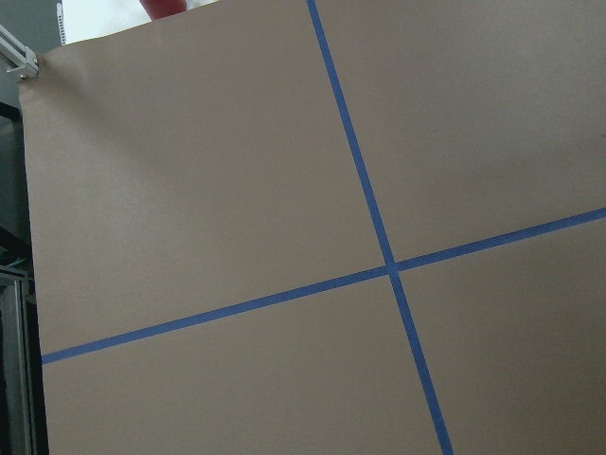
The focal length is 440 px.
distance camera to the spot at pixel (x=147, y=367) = 47.0 centimeters
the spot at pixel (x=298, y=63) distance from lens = 54.0 centimeters
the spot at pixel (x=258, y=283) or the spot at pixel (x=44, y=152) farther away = the spot at pixel (x=44, y=152)
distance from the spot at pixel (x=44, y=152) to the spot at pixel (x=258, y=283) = 32.9 centimeters
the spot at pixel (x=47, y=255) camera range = 51.8 centimeters
